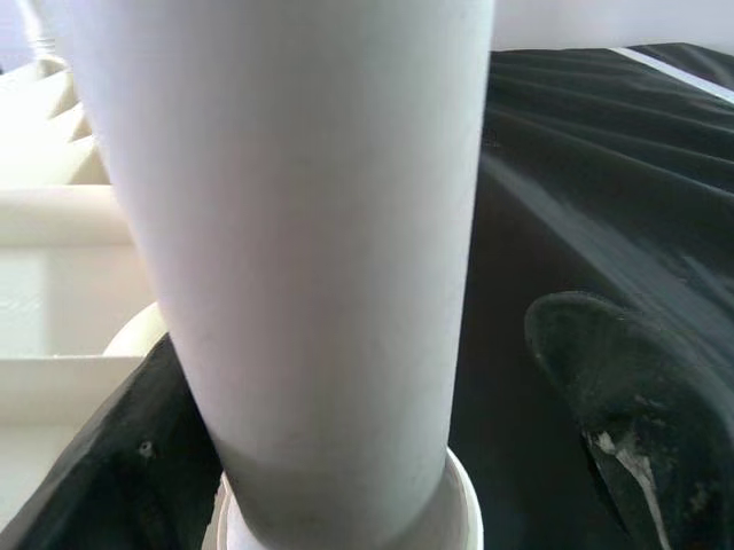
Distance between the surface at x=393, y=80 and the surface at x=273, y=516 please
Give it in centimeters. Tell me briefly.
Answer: Straight line: 6.1 cm.
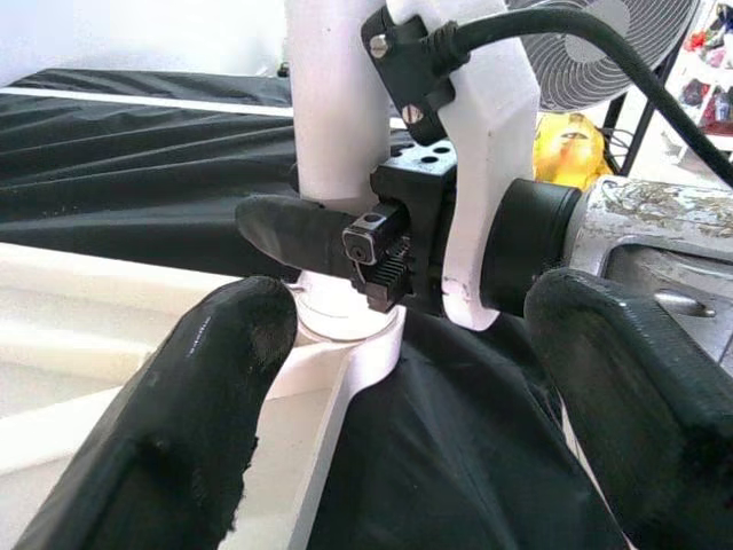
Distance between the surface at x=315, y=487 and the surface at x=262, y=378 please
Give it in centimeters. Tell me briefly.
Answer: Straight line: 12.7 cm.
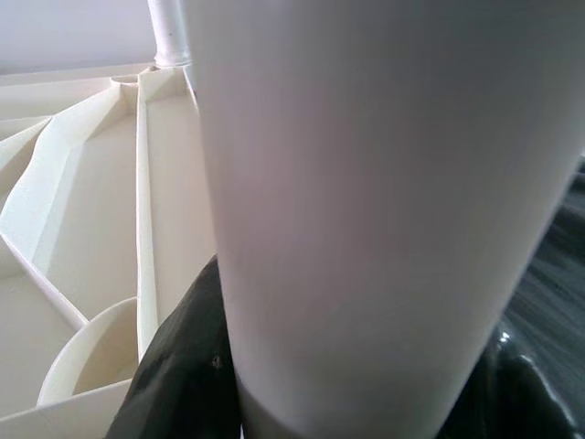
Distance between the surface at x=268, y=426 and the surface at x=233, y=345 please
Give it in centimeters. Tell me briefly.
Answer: Straight line: 1.4 cm.
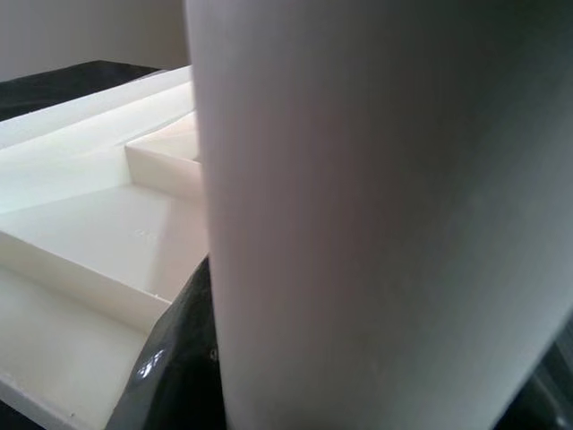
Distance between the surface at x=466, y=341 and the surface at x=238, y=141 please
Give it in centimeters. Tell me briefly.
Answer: Straight line: 5.3 cm.
